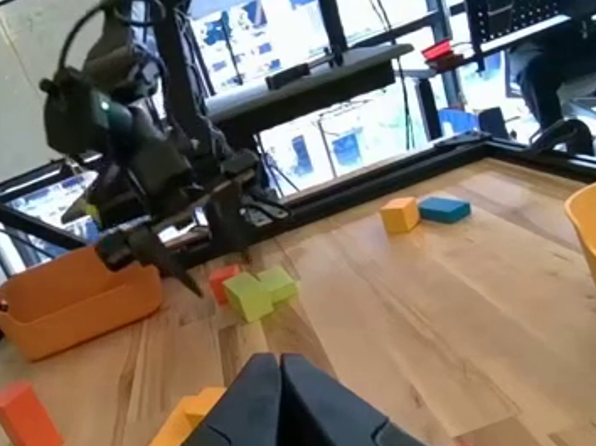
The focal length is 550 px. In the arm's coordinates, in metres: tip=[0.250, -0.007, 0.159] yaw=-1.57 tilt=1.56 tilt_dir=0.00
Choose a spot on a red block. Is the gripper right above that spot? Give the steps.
Red block: at (21, 413)
Going straight down, the gripper lands: below the picture
Gap right in the picture ≈ -0.236 m
Gap up in the picture ≈ 0.273 m
Picture right, in the arm's axes = (cos(yaw), sin(yaw)) = (cos(-1.57), sin(-1.57)) = (0.001, -1.000)
Picture up, in the arm's axes = (-sin(yaw), cos(yaw)) = (1.000, 0.001)
Move = gap right · picture right + gap up · picture up = -0.236 · (0.001, -1.000) + 0.273 · (1.000, 0.001) = (0.273, 0.236) m
Goal = tip + move = (0.250, -0.007) + (0.273, 0.236) = (0.523, 0.229) m
Distance to move = √(0.273² + 0.236²) = 0.361 m
Lined up (within 0.02 m)? 0.361 ≥ 0.02, so no
